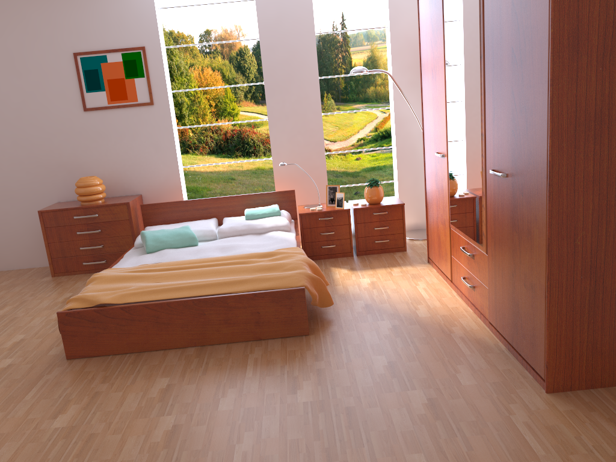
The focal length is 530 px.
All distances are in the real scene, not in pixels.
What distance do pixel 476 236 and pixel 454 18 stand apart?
1.25m

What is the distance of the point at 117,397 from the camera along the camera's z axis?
2.64 m

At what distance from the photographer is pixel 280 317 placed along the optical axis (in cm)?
311

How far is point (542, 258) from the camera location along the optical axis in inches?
88.6

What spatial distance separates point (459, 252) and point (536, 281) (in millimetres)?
1124

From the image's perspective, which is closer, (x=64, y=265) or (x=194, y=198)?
(x=64, y=265)

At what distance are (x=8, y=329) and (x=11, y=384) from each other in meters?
0.94

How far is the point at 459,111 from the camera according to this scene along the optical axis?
3.12 meters

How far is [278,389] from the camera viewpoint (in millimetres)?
2573

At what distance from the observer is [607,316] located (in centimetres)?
226

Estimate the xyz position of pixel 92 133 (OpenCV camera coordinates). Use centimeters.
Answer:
(-202, -91, 498)

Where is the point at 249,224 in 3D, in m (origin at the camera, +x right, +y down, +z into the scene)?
(-0.49, -0.05, 4.45)

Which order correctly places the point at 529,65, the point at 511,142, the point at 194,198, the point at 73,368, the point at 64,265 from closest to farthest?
the point at 529,65
the point at 511,142
the point at 73,368
the point at 64,265
the point at 194,198

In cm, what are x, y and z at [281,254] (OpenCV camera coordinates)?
(-18, 16, 362)

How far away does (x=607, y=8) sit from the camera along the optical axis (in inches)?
77.6

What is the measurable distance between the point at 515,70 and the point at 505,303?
115 cm

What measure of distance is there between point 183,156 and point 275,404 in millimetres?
5141

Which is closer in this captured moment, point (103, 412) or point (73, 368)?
point (103, 412)

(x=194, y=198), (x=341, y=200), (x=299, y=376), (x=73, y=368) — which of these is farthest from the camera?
(x=194, y=198)

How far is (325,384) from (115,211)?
9.73 ft

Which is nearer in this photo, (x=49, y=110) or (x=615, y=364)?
(x=615, y=364)

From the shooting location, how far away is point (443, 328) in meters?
3.07

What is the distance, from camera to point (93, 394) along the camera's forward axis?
2.69 meters
